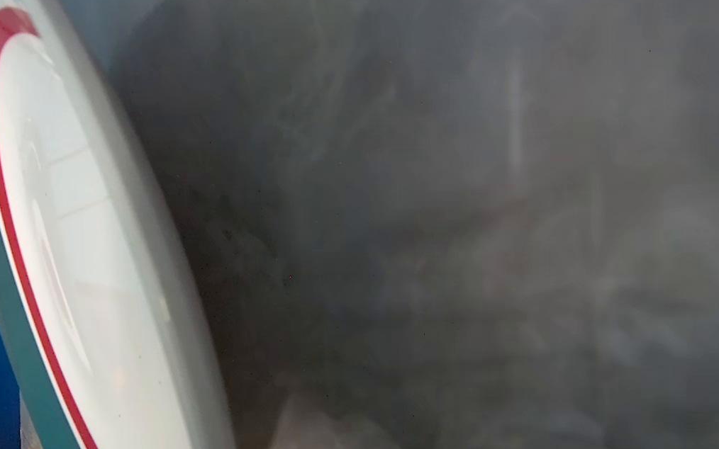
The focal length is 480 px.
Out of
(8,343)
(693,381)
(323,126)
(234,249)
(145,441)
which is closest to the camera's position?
(693,381)

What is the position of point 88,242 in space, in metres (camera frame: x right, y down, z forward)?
(-0.090, 0.005, 0.143)

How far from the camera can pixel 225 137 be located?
0.110m

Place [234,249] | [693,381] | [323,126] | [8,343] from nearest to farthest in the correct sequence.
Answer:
[693,381]
[323,126]
[234,249]
[8,343]

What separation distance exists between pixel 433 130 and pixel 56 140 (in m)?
0.123

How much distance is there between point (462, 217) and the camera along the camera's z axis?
8.3cm

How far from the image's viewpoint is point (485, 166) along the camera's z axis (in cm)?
8.0

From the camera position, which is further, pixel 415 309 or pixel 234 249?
pixel 234 249

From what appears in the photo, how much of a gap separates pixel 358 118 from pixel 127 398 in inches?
4.56

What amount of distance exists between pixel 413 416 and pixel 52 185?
0.137 meters

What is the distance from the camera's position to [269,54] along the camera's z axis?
9.8cm

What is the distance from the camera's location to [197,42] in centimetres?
11.0

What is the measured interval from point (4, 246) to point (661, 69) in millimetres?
208

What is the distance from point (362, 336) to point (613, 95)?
5.4 centimetres

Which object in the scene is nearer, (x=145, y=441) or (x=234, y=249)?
(x=234, y=249)

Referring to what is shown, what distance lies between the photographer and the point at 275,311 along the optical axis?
4.31 inches

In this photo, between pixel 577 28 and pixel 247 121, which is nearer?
pixel 577 28

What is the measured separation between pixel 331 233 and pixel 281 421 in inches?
1.93

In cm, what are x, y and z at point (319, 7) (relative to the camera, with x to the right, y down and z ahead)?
(-0.8, -3.7, 9.0)

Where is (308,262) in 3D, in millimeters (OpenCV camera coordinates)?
(-11, 7, 101)

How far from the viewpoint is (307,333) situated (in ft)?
0.346

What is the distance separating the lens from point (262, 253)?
10.9cm

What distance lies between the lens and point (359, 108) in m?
0.089
